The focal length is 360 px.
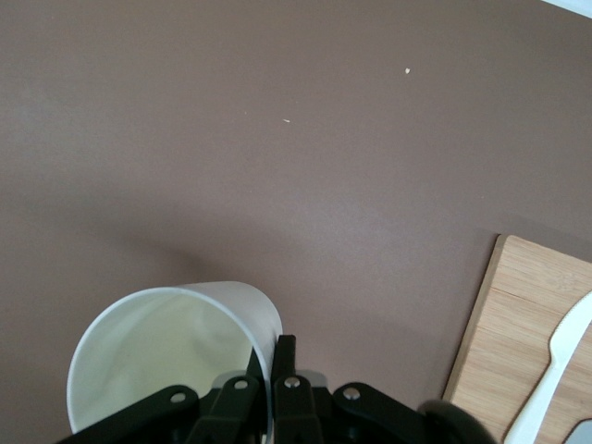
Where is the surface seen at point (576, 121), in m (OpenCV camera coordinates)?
(0.274, -0.100, 0.349)

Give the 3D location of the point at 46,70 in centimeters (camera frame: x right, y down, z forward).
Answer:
(-23.6, -14.3, 33.2)

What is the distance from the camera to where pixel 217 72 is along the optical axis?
1.109 ft

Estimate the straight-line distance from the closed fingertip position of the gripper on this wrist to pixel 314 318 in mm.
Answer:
172

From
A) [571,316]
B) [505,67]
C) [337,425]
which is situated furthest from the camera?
[505,67]

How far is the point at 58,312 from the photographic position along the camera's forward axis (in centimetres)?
32.3

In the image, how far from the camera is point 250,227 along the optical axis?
33.3 cm

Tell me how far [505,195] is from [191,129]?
0.306 meters

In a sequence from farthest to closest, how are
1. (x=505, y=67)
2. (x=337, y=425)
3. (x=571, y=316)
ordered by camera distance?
(x=505, y=67), (x=571, y=316), (x=337, y=425)

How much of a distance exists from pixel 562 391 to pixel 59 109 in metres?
0.532

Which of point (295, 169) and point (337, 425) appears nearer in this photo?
point (337, 425)

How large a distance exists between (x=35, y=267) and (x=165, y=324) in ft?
0.725

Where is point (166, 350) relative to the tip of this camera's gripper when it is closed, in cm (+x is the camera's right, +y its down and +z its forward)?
(-5.7, 0.6, 2.0)

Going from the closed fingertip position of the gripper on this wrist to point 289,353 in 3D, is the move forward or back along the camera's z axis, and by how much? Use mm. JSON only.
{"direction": "back", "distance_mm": 22}

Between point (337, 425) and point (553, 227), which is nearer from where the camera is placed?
point (337, 425)

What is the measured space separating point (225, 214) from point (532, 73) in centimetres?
33.0

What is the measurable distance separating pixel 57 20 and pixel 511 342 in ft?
1.699

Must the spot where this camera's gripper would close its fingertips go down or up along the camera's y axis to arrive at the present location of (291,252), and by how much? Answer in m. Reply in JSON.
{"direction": "up", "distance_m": 0.032}

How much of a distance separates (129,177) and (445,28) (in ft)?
1.105

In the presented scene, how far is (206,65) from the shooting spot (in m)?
0.338

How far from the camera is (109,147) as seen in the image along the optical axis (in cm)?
33.2

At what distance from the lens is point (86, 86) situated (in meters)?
0.333

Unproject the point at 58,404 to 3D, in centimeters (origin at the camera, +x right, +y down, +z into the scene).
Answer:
(-21.6, 16.3, 31.9)

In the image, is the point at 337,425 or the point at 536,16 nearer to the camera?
the point at 337,425

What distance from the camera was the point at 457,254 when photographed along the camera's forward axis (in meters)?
0.339

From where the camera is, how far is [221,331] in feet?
0.691

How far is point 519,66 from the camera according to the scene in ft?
1.146
